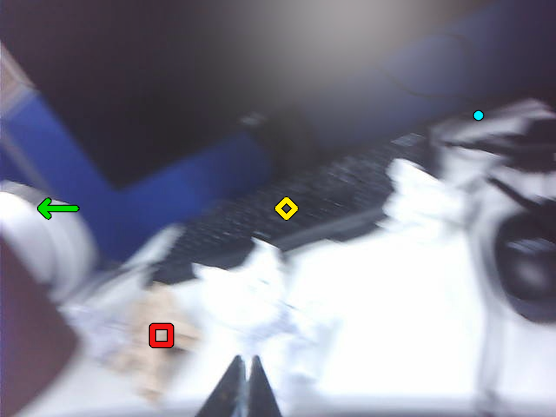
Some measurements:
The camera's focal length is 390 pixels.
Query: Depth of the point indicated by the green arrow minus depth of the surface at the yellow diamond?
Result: Around 214 millimeters
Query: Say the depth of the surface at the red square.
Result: Around 373 millimeters
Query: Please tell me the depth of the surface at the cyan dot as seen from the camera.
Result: Around 520 millimeters
